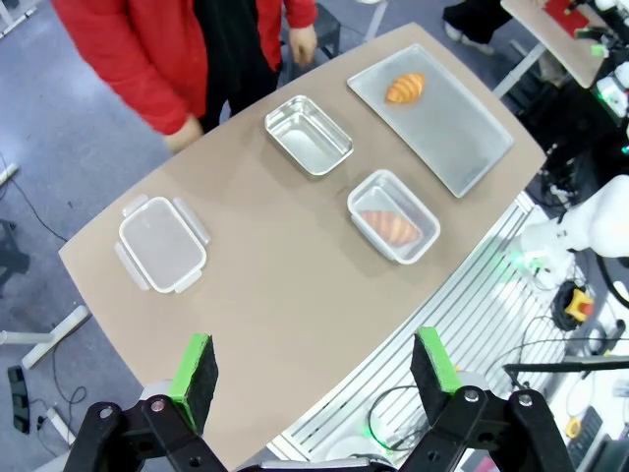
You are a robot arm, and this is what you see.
- the spot at (115, 40) depth (cm): 45.1
- 3D distance between the spot at (507, 328) and the empty container seen at (310, 135) (cm): 76.1
- bread in frame: yes
- deeper of the spot at (572, 301) and the spot at (24, 265): spot at (24, 265)
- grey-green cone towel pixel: not in this picture
